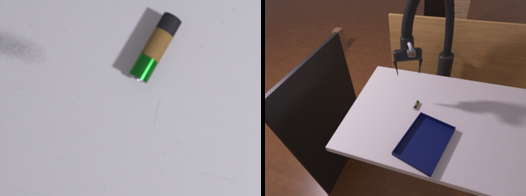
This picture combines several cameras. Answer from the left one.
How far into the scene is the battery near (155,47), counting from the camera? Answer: 22.5 centimetres
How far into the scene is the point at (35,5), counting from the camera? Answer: 25.5 centimetres
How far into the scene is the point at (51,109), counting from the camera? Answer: 24.6 centimetres
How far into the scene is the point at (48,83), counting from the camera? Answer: 24.8 centimetres
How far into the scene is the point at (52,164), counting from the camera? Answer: 24.2 centimetres
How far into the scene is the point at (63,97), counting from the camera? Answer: 24.5 centimetres
